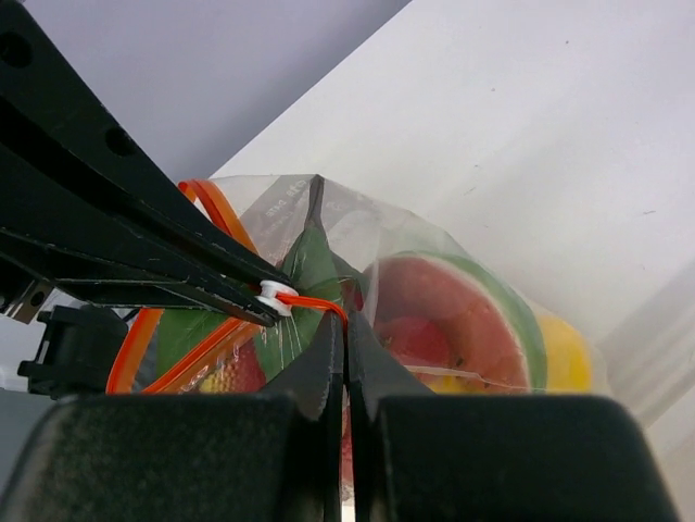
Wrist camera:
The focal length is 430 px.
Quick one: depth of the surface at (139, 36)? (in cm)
roughly 52.6cm

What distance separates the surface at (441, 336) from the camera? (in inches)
roughly 7.7in

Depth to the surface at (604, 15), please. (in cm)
roughly 45.8cm

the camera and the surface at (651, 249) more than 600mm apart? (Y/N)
N

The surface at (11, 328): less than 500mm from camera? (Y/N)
Y

